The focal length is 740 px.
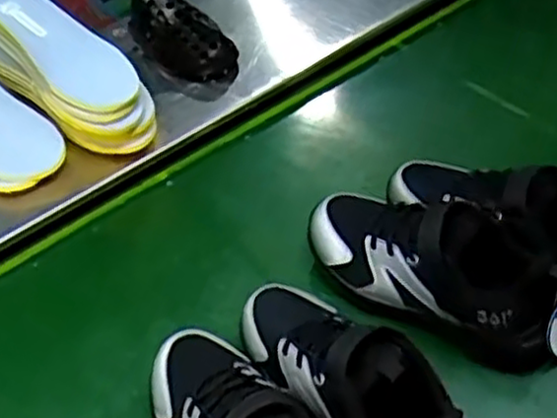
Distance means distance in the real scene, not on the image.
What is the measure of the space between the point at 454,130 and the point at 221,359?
1.322 feet

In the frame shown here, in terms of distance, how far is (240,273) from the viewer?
2.240 feet

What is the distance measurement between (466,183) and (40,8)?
1.530 feet

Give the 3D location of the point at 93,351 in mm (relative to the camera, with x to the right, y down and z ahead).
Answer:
(-155, 119, 622)

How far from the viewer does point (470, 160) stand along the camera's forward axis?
84.7 cm

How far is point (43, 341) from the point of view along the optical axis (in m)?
0.622

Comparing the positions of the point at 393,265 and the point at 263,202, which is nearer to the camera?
the point at 393,265

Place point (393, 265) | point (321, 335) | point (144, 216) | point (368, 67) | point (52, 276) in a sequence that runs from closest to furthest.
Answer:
1. point (321, 335)
2. point (393, 265)
3. point (52, 276)
4. point (144, 216)
5. point (368, 67)

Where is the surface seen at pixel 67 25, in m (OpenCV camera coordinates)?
(-0.220, -0.191, 0.764)

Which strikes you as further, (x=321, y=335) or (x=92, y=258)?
(x=92, y=258)

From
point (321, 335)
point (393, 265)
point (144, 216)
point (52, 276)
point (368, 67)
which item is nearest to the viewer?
point (321, 335)

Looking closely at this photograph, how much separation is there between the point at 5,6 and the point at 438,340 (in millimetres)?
542

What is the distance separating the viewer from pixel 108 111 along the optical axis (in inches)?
27.30

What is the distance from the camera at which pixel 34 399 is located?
1.937 feet

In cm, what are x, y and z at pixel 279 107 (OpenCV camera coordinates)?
(0.1, -11.0, 80.6)

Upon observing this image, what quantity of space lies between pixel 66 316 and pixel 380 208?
28.4 cm

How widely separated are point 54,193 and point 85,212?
4.3 centimetres

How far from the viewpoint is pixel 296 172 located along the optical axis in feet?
2.447

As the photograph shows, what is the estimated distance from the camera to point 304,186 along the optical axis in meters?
0.741

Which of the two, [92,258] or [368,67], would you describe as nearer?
[92,258]

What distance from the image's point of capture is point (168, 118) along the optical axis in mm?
772

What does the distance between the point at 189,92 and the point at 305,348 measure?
382 mm

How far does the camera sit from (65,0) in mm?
1652
